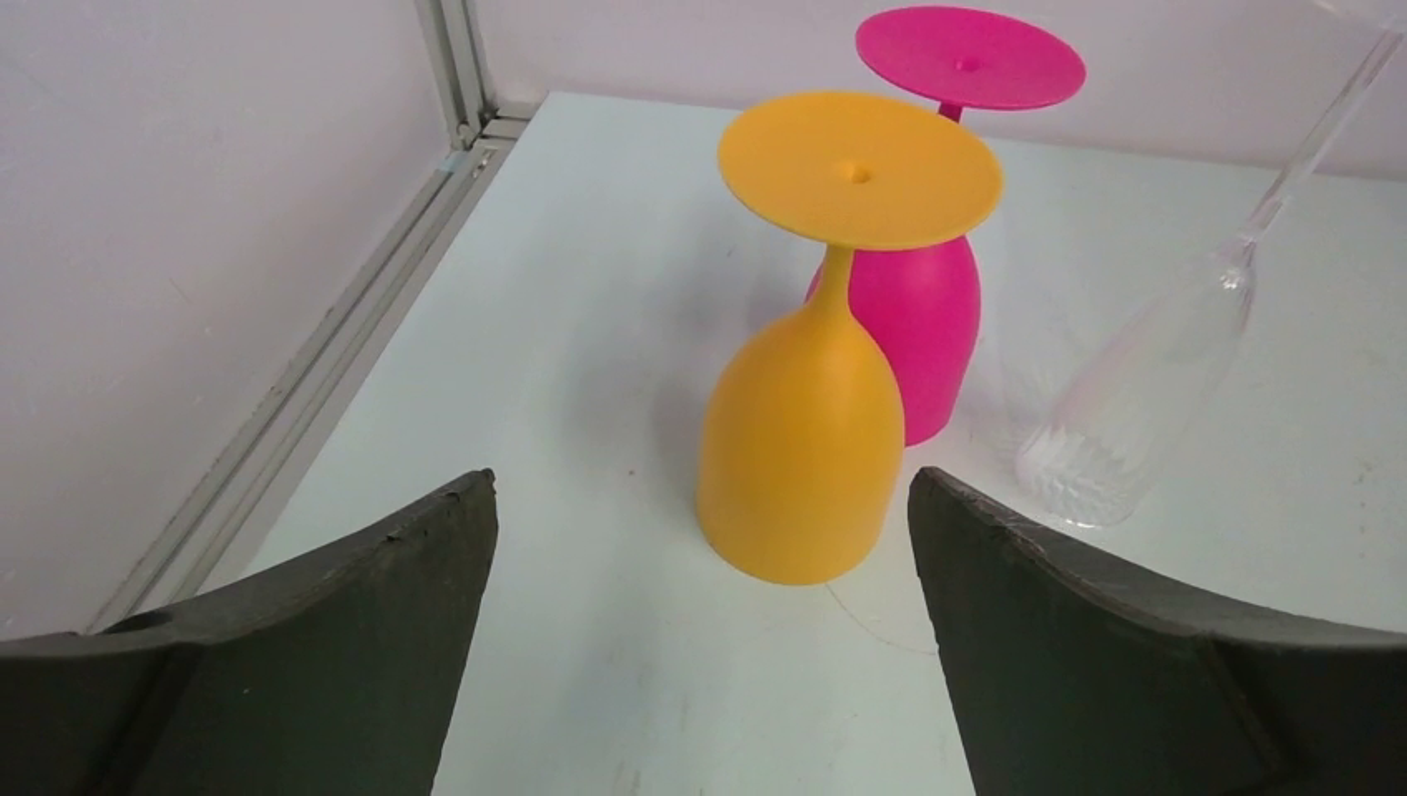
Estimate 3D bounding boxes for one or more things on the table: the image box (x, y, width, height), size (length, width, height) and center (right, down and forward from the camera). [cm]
1. yellow wine glass: [695, 91, 307, 494]; [7.5, 7.1, 16.5]; [3.8, -0.5, 24.7] cm

